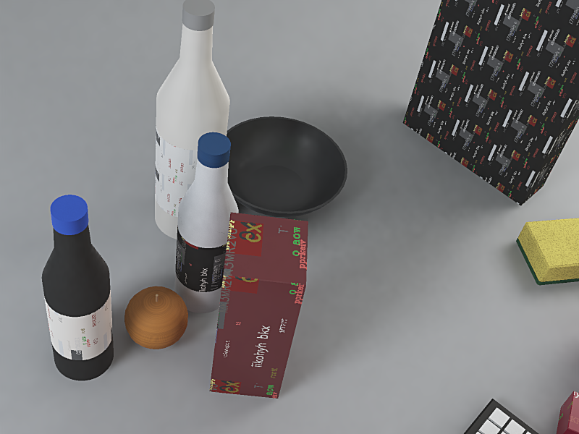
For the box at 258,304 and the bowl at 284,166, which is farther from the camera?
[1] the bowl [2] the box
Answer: [1] the bowl
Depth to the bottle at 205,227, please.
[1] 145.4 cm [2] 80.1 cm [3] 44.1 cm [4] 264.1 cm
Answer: [2] 80.1 cm
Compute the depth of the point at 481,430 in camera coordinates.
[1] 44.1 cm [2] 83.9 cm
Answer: [2] 83.9 cm
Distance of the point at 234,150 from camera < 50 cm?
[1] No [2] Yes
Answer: [1] No
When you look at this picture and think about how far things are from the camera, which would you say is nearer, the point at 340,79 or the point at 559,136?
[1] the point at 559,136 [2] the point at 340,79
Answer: [1] the point at 559,136
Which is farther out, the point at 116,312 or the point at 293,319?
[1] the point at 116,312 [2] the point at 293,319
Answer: [1] the point at 116,312
